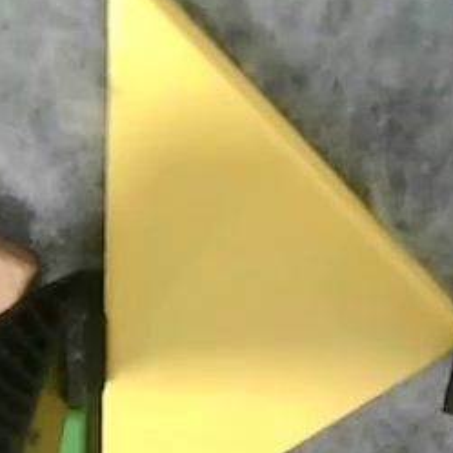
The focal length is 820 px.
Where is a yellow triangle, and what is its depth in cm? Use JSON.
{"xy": [264, 308], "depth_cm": 10.9}
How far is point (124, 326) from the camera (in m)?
0.112
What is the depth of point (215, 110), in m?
0.097
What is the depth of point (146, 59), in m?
0.094
